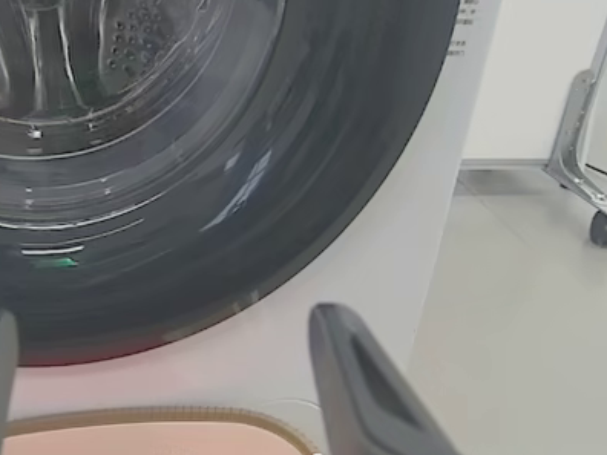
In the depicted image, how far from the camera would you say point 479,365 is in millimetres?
860

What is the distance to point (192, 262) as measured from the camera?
1.436 feet

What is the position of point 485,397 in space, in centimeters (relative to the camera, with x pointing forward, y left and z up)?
(81.2, -18.1, -17.5)

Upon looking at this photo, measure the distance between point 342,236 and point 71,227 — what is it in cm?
17.8

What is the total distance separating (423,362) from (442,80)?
0.44 meters

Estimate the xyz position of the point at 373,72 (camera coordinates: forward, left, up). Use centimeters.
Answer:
(42.0, -3.6, 8.2)

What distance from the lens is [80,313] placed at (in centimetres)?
42.5

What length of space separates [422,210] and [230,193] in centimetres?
14.3

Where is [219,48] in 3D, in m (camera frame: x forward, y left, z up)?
(0.425, 0.047, 0.100)

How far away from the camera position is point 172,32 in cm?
42.9

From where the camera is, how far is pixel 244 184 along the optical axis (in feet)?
1.43

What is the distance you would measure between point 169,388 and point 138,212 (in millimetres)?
154

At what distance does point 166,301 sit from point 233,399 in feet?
0.45

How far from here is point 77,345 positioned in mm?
434

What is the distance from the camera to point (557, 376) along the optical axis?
867 mm

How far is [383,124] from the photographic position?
43.2cm

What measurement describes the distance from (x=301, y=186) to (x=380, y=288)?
131 mm

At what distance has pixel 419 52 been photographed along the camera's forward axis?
0.42 metres
